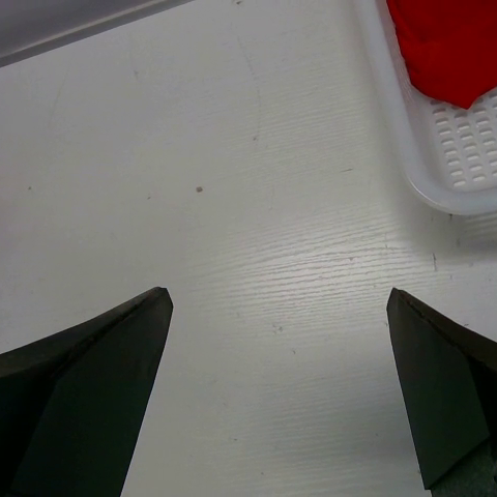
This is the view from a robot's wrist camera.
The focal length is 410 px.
[request] The red cloth at pixel column 462, row 47, left of the hand or right of it?
[reply] Right.
[request] How far ahead of the fingertips is the red cloth at pixel column 462, row 47, measured along the gripper's pointing direction (centimetres)?
[reply] About 25.9cm.
